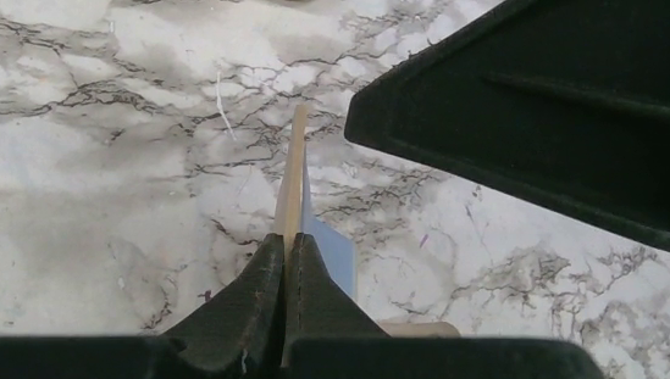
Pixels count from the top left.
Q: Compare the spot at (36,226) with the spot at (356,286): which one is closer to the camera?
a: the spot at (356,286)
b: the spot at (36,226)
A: b
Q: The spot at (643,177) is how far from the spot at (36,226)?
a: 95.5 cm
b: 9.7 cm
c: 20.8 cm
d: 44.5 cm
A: c
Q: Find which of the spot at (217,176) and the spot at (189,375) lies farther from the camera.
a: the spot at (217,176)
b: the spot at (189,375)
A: a
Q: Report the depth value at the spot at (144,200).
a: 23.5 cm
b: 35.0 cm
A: a
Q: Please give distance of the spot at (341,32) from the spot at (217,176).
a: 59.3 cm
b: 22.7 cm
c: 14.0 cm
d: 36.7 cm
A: c
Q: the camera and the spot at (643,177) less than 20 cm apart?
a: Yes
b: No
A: a
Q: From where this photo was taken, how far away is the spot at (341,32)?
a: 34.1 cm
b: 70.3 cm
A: a
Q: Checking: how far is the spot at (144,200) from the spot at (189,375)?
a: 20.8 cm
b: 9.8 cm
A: a
